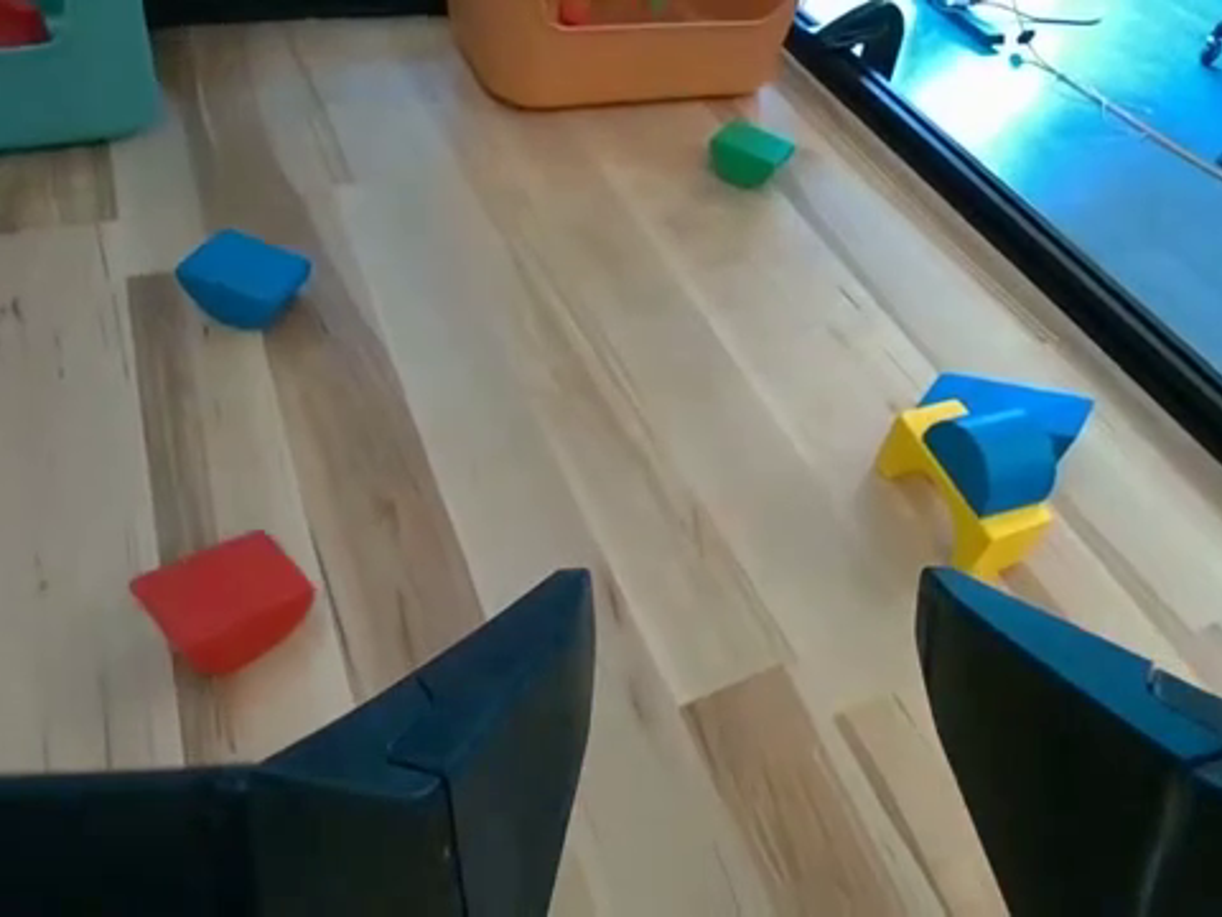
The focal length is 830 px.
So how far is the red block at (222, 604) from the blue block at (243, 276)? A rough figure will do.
14 centimeters
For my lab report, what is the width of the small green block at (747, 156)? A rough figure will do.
The small green block at (747, 156): about 4 centimeters.
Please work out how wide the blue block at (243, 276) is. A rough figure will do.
Something like 4 centimeters.
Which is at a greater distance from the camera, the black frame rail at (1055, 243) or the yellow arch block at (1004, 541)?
It would be the black frame rail.
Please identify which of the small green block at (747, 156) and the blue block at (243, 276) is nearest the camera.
It looks like the blue block is nearer.
